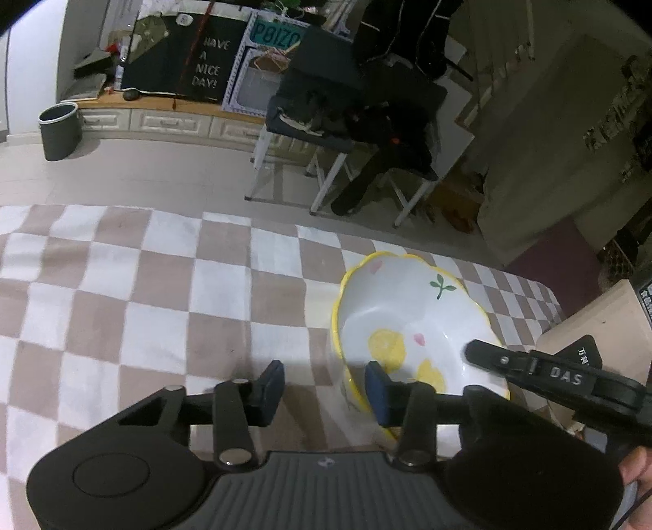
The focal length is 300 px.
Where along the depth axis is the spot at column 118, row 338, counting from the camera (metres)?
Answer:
0.14
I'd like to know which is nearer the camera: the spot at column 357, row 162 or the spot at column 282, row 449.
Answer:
spot at column 282, row 449
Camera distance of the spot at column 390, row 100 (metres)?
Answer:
1.36
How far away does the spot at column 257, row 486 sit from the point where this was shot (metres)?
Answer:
0.05
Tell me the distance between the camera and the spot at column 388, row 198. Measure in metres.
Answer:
1.95
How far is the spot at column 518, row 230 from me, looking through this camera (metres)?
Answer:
2.08
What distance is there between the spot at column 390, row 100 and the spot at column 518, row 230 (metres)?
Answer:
1.50
